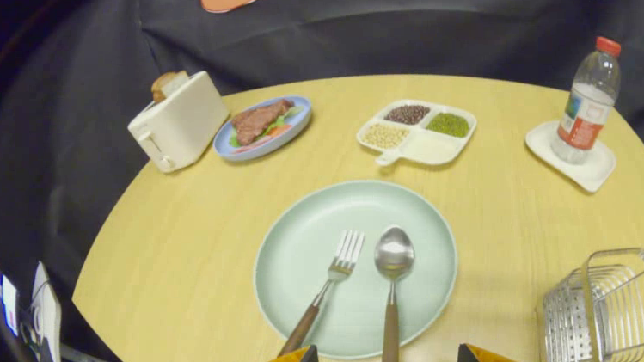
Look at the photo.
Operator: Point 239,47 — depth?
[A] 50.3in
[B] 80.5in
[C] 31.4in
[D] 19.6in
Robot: C
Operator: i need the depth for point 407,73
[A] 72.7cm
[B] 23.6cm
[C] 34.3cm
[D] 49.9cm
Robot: A
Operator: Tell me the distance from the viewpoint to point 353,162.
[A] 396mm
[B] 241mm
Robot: A
